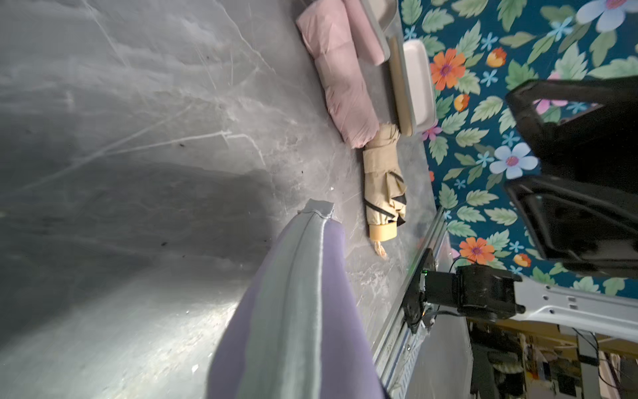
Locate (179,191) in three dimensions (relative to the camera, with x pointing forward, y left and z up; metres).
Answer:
(0.156, 0.090, 0.007)

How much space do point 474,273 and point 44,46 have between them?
0.558 m

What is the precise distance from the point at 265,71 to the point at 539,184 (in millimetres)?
235

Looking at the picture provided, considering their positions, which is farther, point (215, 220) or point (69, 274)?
point (215, 220)

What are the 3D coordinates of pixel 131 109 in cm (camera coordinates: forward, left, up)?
(14.0, 11.1, 5.4)

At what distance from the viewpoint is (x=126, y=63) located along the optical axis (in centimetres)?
14.0

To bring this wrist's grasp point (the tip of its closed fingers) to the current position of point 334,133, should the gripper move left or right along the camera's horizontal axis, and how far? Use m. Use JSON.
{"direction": "right", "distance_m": 0.035}

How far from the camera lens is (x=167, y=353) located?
143 mm

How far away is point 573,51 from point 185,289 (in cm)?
79.4

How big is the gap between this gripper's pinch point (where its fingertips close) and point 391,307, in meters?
0.343

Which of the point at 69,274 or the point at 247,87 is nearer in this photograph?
the point at 69,274

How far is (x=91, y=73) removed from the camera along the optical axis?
0.418 ft

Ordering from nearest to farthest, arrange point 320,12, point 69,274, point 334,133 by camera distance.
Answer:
1. point 69,274
2. point 320,12
3. point 334,133

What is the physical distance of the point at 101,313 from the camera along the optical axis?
0.401 feet

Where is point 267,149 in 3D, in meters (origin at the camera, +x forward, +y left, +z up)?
(0.216, 0.040, 0.047)

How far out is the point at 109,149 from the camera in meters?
0.131

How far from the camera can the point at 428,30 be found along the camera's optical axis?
0.595 m

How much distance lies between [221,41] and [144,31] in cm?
5.8

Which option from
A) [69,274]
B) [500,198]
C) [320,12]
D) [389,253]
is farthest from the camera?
[500,198]

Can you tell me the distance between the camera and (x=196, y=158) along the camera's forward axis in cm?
16.7

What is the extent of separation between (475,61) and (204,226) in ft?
2.385

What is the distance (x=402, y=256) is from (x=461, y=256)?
18.24 inches

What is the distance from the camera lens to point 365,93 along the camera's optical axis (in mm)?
283

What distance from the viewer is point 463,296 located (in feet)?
1.299

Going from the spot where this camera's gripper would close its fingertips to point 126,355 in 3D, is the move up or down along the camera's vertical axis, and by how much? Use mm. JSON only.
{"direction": "down", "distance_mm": 33}

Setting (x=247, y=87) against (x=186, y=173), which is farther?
(x=247, y=87)

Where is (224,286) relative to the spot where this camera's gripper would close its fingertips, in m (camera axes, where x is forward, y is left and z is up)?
(0.078, 0.066, -0.012)
